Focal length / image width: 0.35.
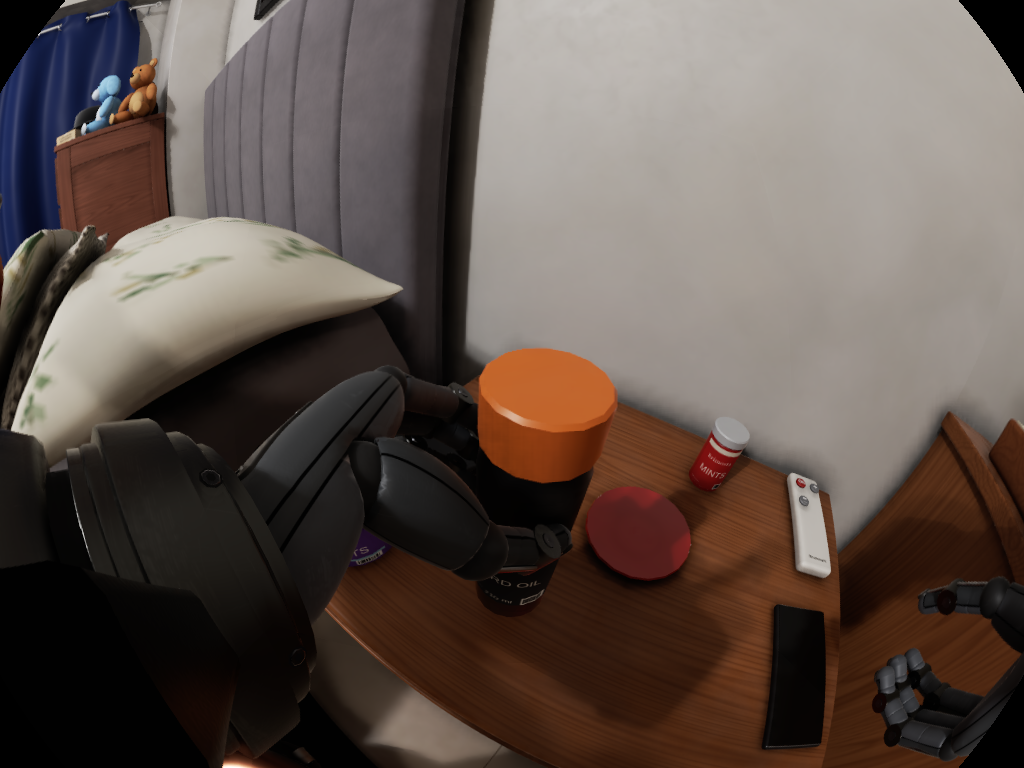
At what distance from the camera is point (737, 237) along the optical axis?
0.330m

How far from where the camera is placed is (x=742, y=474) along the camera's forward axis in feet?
1.282

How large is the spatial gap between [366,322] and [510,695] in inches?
18.22

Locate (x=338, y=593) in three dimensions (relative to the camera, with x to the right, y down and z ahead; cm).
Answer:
(-14.4, 17.4, 23.4)

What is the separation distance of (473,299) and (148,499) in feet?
1.901

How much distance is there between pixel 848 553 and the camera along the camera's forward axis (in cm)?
34.5

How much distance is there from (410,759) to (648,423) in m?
0.772

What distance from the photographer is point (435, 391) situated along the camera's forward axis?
134 mm

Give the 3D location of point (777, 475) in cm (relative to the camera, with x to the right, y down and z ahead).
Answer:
(37.3, 12.8, 39.0)

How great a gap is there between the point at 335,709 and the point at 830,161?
46.14 inches

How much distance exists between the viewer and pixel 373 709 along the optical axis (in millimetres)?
461

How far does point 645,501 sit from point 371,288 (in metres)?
0.367

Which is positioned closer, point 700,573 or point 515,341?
point 700,573

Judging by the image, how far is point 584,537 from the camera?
12.26 inches

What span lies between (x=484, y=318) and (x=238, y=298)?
0.398 meters

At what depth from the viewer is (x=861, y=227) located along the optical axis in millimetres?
231

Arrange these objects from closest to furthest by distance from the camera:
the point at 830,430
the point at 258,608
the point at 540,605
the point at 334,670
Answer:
the point at 258,608 → the point at 540,605 → the point at 830,430 → the point at 334,670

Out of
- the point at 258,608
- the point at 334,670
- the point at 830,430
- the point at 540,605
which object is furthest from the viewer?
the point at 334,670

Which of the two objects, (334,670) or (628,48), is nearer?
(628,48)

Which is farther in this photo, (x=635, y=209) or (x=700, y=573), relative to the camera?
(x=635, y=209)

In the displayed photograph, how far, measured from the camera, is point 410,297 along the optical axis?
1.685ft

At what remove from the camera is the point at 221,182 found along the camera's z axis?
77.7 centimetres

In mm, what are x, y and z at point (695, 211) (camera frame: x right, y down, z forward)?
(215, -202, 344)
